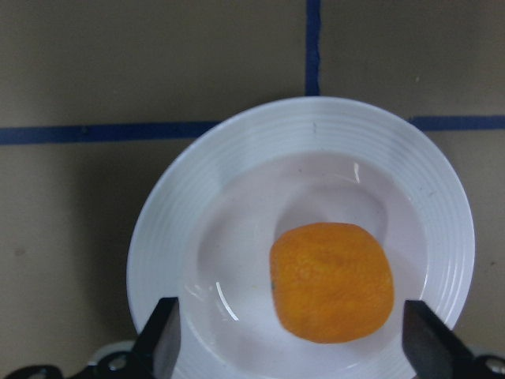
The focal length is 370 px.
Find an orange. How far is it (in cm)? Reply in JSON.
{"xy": [331, 282], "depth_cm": 19.4}
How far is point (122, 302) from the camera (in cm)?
25.1
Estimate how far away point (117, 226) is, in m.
0.236
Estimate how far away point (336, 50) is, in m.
0.226
